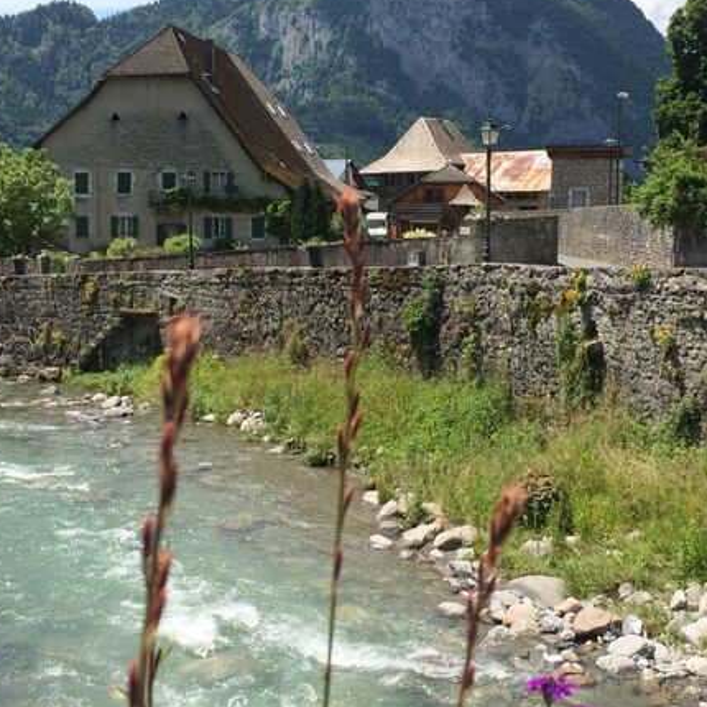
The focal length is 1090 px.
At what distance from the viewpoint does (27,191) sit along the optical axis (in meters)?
37.1

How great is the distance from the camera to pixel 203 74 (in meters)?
48.2

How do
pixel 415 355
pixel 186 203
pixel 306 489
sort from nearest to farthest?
pixel 306 489, pixel 415 355, pixel 186 203

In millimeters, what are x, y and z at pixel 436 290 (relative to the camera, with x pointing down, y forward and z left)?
(-1197, 20565, -1568)

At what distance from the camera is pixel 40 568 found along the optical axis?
13.3 metres

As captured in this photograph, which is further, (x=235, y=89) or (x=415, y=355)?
(x=235, y=89)

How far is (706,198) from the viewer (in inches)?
1068

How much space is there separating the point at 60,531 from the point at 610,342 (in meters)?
8.36

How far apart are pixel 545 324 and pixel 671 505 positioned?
5.22 metres

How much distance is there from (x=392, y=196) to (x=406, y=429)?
51042 mm

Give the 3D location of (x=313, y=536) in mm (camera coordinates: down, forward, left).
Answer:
(2477, 14888, 544)

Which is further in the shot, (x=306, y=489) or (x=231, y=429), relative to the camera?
(x=231, y=429)

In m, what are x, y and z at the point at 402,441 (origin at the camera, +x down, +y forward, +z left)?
(1.46, 18.22, -0.81)

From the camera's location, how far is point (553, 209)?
49.5 m

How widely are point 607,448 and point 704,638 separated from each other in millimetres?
4564

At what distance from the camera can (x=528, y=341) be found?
1806cm

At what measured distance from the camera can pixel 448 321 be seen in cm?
2031

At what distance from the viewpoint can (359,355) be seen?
81.4 inches

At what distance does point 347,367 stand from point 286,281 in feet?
75.1

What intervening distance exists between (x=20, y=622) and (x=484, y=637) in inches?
190

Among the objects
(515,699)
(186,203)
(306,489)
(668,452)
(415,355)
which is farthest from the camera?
(186,203)

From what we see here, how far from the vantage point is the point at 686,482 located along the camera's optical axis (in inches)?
524

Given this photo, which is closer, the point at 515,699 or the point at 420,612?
the point at 515,699
